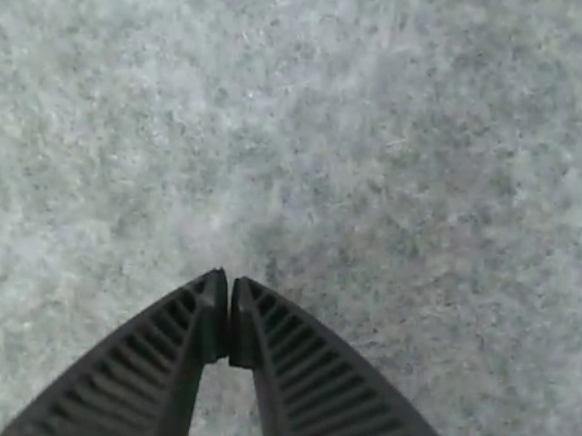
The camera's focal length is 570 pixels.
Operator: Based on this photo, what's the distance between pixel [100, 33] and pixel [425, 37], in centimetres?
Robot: 8.2 cm
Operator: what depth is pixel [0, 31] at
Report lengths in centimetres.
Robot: 14.0 cm
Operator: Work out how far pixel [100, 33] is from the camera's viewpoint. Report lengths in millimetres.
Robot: 141 mm
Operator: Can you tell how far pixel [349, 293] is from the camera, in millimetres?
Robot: 138 mm
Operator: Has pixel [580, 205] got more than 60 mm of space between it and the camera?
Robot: yes
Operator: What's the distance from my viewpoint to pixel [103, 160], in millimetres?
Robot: 138 mm
